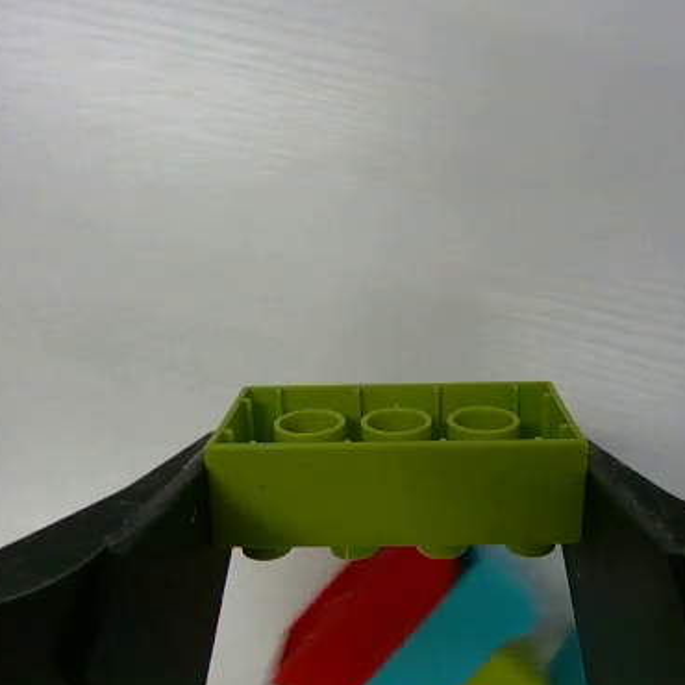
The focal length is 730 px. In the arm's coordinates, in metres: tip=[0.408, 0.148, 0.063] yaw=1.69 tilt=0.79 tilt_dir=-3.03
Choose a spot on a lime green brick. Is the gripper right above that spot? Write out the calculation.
Lime green brick: at (397, 484)
Where the gripper would land: (395, 450)
Error right in the image ≈ 0.000 m
Error up in the image ≈ 0.000 m
Image right, in the arm's axes = (cos(yaw), sin(yaw)) = (cos(1.69), sin(1.69)) = (-0.119, 0.993)
Image up, in the arm's axes = (-sin(yaw), cos(yaw)) = (-0.993, -0.119)
Move = error right × image right + error up × image up = 0.000 × (-0.119, 0.993) + 0.000 × (-0.993, -0.119) = (0.000, 0.000) m
Goal = tip + move = (0.408, 0.148) + (0.000, 0.000) = (0.408, 0.148) m
Length of the move = √(0.000² + 0.000²) = 0.000 m
Lined up (within 0.02 m)? 0.000 < 0.02, so yes
